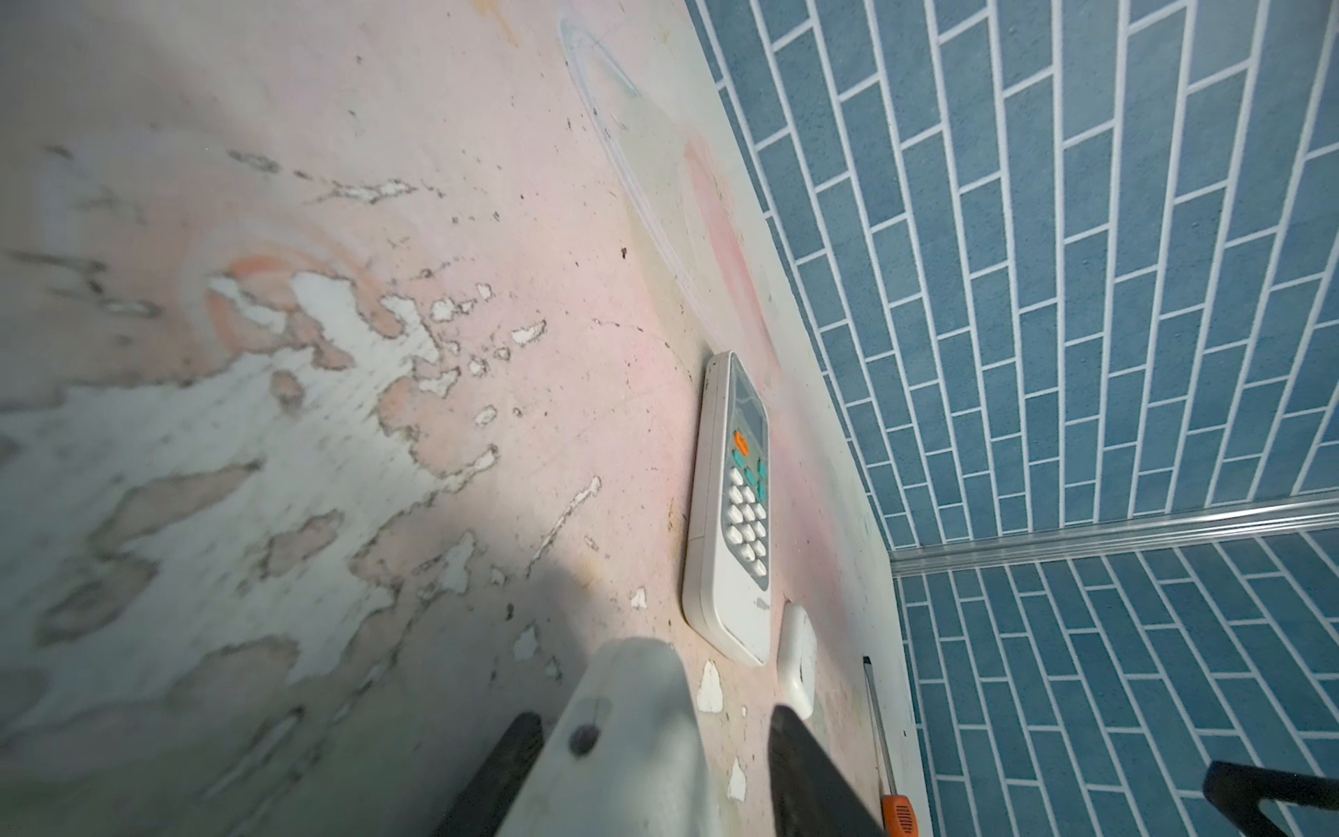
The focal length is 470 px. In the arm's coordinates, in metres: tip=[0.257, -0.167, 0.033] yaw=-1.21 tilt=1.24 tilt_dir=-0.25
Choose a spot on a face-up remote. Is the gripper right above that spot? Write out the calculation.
Face-up remote: at (727, 570)
Where the gripper would land: (647, 729)
Offset right in the image ≈ 0.075 m
Offset up in the image ≈ 0.043 m
Image right, in the arm's axes = (cos(yaw), sin(yaw)) = (cos(-1.21), sin(-1.21)) = (0.353, -0.936)
Image up, in the arm's axes = (-sin(yaw), cos(yaw)) = (0.936, 0.353)
Move = offset right * image right + offset up * image up = 0.075 * (0.353, -0.936) + 0.043 * (0.936, 0.353) = (0.067, -0.055) m
Target = tip + move = (0.257, -0.167) + (0.067, -0.055) = (0.324, -0.222) m
Length of the move = sqrt(0.067^2 + (-0.055)^2) = 0.087 m
Lined up (within 0.02 m)? 0.087 >= 0.02, so no
